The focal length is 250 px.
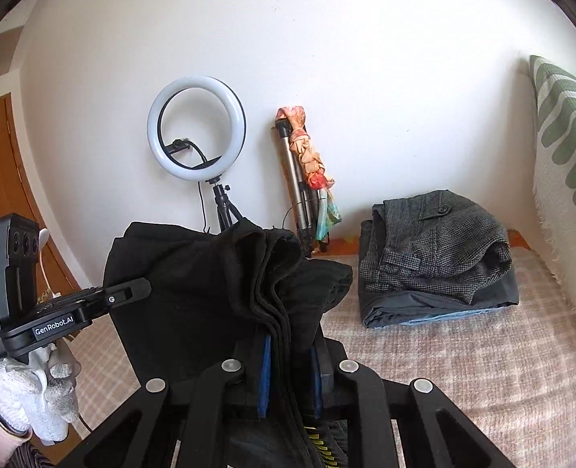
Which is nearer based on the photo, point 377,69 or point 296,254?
point 296,254

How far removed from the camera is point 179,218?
747 millimetres

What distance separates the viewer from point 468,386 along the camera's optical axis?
0.188 meters

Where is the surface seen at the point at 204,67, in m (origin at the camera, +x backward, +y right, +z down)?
(-0.475, -0.198, -0.411)

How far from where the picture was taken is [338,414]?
0.194 feet

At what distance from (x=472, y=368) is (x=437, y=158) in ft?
1.304

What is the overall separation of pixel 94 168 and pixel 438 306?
3.952 ft

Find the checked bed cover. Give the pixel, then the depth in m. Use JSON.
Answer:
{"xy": [483, 360], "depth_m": 0.206}

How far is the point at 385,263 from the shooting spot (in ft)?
0.999

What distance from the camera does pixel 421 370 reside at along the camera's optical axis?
0.777ft

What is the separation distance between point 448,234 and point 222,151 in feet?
1.714

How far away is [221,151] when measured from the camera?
1.900 feet

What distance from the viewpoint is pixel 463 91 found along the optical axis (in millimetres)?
334

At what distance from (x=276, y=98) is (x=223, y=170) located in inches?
7.81

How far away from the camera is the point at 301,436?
0.272 ft

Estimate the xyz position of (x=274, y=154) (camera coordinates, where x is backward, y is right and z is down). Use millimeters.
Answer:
(-546, -31, -183)

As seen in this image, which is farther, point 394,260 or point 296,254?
point 394,260

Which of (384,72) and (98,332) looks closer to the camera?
(384,72)
